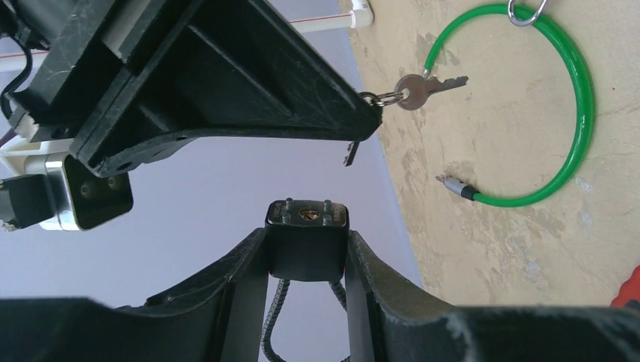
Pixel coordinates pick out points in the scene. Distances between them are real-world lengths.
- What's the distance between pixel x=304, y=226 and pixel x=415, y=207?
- 61.8 centimeters
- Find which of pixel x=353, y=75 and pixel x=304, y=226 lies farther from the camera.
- pixel x=353, y=75
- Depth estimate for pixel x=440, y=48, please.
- 50.4 centimeters
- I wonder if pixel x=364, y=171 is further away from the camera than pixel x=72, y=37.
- yes
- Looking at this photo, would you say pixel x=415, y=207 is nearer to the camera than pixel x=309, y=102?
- no
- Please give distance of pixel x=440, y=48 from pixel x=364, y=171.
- 37.1 centimeters
